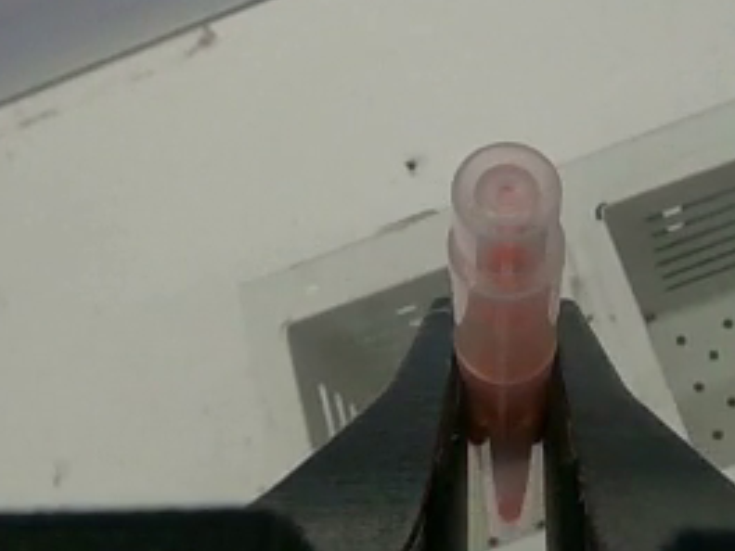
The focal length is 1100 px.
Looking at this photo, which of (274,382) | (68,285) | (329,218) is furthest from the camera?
(68,285)

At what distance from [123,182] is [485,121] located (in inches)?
6.52

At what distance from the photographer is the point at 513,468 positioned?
0.438 feet

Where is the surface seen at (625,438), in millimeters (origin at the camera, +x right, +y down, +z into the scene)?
(23, 15, 98)

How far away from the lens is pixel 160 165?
0.501 m

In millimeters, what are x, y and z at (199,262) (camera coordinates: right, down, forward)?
(-69, -6, 477)

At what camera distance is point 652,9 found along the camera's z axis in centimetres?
44.8

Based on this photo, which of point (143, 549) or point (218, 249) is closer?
point (143, 549)

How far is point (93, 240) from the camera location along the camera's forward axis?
19.63 inches

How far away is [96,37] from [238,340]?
185 millimetres

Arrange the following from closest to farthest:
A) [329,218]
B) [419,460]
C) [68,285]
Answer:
[419,460] → [329,218] → [68,285]

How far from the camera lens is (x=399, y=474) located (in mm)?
93

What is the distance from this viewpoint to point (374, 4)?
0.494 meters

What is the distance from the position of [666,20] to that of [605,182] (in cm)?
18.3

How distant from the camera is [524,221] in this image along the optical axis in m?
0.099

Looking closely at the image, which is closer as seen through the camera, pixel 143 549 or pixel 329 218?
pixel 143 549

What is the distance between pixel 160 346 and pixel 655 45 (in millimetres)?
240

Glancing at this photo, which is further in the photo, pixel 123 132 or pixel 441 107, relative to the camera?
pixel 123 132

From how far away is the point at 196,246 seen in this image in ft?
1.577

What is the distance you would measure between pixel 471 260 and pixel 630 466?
0.026 m

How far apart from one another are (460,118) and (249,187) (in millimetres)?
96

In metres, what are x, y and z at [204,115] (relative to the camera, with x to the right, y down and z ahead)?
(-0.072, -0.073, 0.502)

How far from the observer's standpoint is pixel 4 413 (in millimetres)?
484
